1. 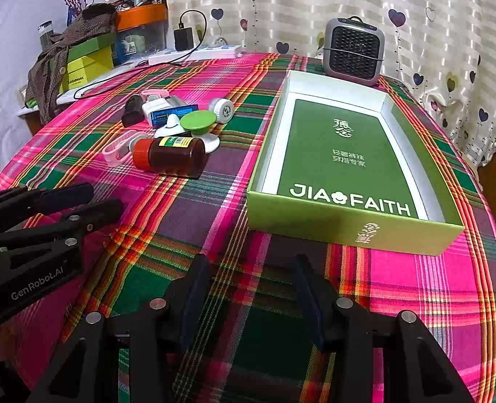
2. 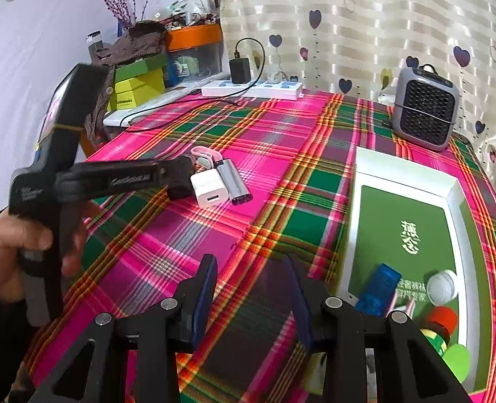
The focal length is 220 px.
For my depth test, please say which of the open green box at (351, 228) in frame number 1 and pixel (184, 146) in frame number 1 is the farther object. pixel (184, 146) in frame number 1
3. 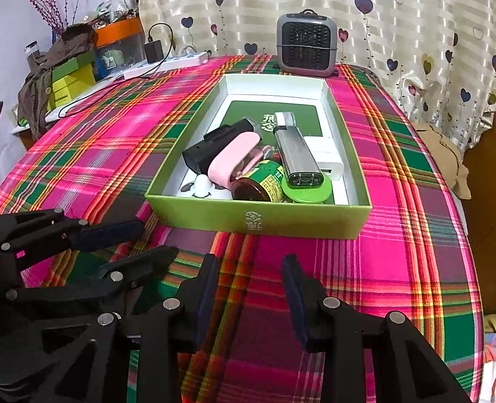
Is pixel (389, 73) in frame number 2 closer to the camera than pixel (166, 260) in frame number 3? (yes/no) no
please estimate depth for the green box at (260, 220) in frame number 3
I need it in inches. approximately 5.5 inches
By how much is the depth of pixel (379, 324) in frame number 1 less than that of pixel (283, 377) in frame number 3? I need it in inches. 1.0 inches
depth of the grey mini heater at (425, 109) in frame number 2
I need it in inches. approximately 10.1 inches
